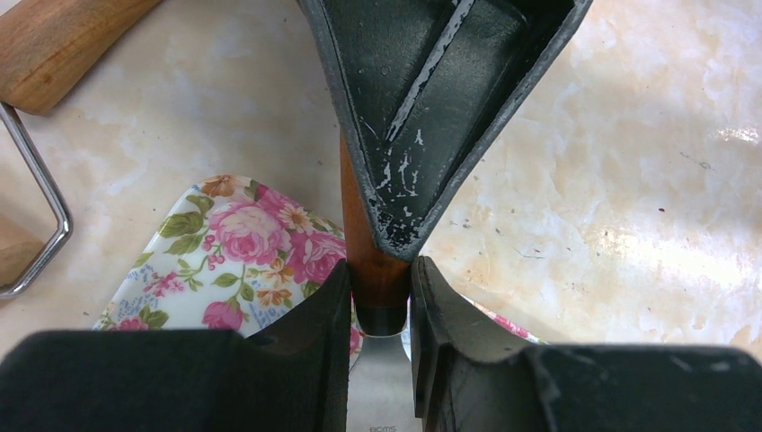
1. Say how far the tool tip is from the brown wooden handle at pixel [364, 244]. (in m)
0.027 meters
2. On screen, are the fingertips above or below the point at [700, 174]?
below
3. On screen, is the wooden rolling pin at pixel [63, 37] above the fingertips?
yes
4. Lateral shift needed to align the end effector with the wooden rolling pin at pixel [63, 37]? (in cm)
12.0 centimeters to the left
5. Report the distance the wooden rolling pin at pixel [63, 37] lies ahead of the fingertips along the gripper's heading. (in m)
0.060 meters
